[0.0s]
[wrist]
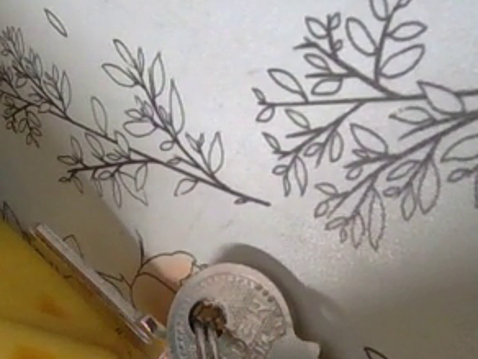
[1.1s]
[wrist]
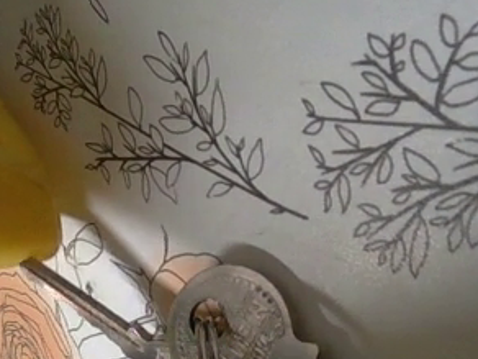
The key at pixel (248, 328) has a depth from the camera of 8.0 centimeters.
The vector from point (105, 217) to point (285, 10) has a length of 4.6 centimeters.
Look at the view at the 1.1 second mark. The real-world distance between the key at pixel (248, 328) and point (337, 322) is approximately 1.3 centimeters.
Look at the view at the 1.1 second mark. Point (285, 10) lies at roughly 6.9 centimeters from the camera.
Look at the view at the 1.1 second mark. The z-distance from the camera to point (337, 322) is 7.3 centimeters.
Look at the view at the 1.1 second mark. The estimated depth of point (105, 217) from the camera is 9.8 centimeters.
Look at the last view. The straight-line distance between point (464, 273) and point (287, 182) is 2.2 centimeters.
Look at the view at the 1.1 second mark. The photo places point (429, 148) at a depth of 6.2 centimeters.
